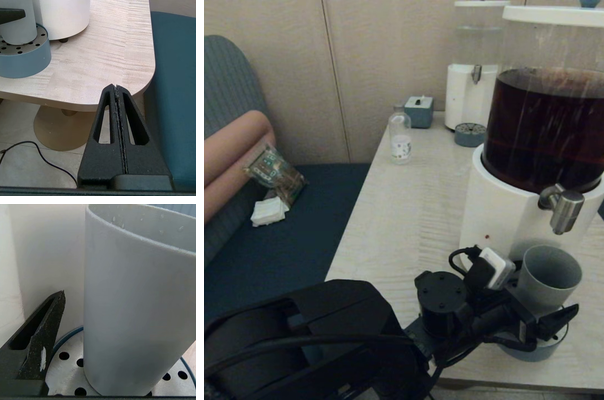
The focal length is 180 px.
If you measured from the camera, how much farther would the surface at [178, 232] be than the surface at [132, 271], in mm? Answer in JSON.
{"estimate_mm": 48}
If you measured from the camera, how much farther would the round perforated drip tray at [68, 364] be than the surface at [142, 252], in mm? Answer in JSON.
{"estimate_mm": 98}
If you measured from the camera, how much farther would the surface at [62, 391] be than the surface at [122, 380], in mm? Answer in JSON.
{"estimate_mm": 28}
How far do you reckon the surface at [180, 219] is from the round perforated drip tray at [68, 364], in mm? Answer in JSON.
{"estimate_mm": 137}
Depth estimate for the surface at [180, 219], please. I need it in mm. Answer in JSON.
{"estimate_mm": 105}
What's the camera's distance to the surface at [62, 357], in mm? Answer in JSON.
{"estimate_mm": 163}
Tell me how far it is between the surface at [132, 271] and the surface at [142, 252]. I need it in mm. Answer in JSON.
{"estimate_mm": 8}
